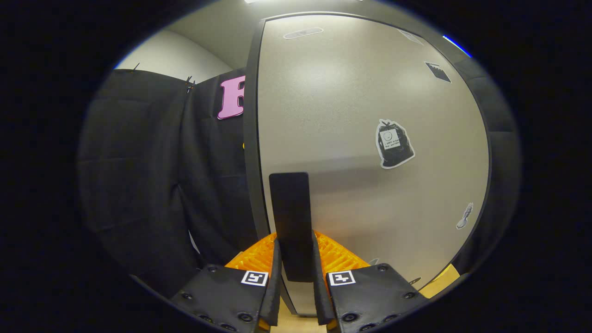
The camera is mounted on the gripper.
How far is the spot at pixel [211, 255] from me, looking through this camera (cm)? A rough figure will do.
74 cm.
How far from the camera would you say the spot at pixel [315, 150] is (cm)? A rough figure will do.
15 cm.
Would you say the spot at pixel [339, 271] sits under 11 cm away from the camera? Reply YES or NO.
YES.
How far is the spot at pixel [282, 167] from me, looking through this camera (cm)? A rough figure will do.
15 cm.
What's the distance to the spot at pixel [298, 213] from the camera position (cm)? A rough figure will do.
11 cm.
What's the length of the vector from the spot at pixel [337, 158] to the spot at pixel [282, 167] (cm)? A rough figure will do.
6 cm.
